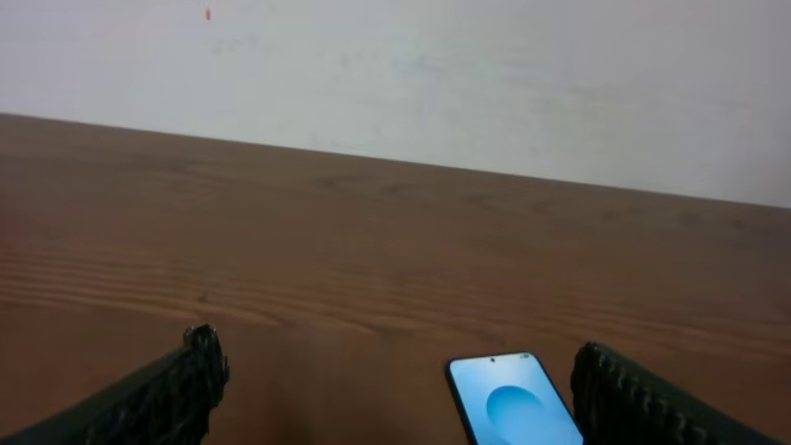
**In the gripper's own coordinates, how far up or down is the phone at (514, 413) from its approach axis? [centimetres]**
down by 16.0 centimetres

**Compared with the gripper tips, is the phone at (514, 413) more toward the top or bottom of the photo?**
bottom

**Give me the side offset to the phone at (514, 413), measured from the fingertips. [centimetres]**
right by 7.8 centimetres

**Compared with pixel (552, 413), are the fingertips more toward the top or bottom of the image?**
top

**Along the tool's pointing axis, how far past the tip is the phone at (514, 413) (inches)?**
4.4 inches

